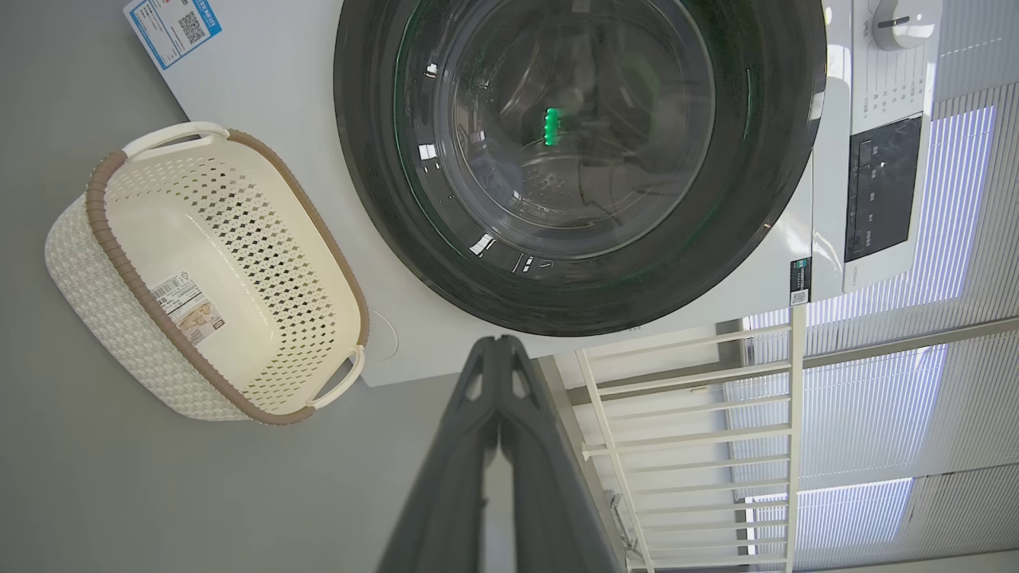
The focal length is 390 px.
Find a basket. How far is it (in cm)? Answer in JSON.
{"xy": [200, 271], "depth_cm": 43.9}
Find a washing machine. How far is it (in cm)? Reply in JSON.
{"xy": [603, 172], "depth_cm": 43.4}
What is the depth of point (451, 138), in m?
0.431
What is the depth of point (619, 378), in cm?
162.0
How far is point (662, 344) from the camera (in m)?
1.365
